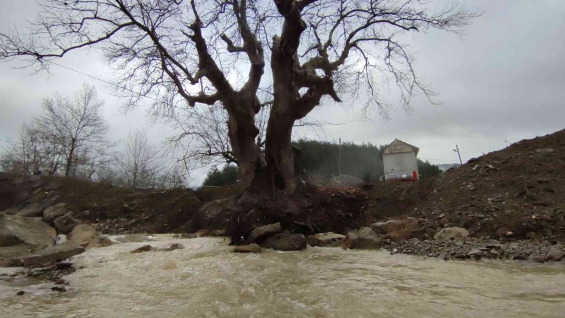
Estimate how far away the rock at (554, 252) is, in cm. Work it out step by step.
Opposite edges: (546, 254), (564, 254)
Real span ≈ 26.4 cm
Span in the image = 564 − 546 = 18 px
Focal length ≈ 320 px
Depth = focal length × real span / span in the image = 320 × 26.4 / 18 = 469.3 cm
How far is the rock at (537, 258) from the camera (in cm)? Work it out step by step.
Opposite edges: (528, 257), (545, 259)
Real span ≈ 24.4 cm
Span in the image = √((545 − 528)² + (259 − 257)²) = 17 px
Depth = focal length × real span / span in the image = 320 × 24.4 / 17 = 459.3 cm
